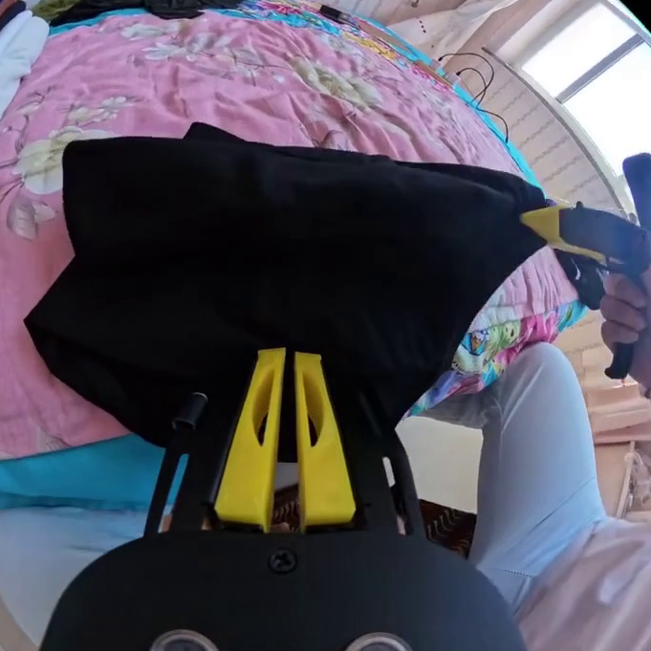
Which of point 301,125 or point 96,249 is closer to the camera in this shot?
point 96,249

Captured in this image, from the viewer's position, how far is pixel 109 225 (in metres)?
0.116

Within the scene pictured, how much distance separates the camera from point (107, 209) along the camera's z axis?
4.48 inches

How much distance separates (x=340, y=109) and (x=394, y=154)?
0.096m

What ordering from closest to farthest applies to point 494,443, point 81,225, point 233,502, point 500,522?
point 233,502
point 81,225
point 500,522
point 494,443

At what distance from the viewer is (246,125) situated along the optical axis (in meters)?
0.227

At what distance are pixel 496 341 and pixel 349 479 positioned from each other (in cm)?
37.7

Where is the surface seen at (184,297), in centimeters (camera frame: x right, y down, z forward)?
(-7.7, -1.7, 13.6)

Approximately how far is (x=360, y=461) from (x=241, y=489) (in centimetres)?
3.5

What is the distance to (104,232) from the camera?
0.116 metres

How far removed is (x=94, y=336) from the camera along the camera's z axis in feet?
0.371

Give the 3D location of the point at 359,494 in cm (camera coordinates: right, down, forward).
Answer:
(1.0, 4.4, 6.2)

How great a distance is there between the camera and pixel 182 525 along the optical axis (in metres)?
0.047

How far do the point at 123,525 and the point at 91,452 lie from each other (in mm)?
83

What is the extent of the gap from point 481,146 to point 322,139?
61.9 cm

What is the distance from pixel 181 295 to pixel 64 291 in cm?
7.7

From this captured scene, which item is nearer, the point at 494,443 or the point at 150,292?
the point at 150,292

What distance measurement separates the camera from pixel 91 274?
0.121 meters

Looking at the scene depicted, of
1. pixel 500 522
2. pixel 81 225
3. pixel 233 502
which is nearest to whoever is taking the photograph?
pixel 233 502

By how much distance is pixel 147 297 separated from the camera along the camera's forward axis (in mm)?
131

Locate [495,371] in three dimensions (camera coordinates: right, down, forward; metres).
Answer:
(0.298, 0.072, 0.415)

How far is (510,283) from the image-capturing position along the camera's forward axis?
36.0 centimetres
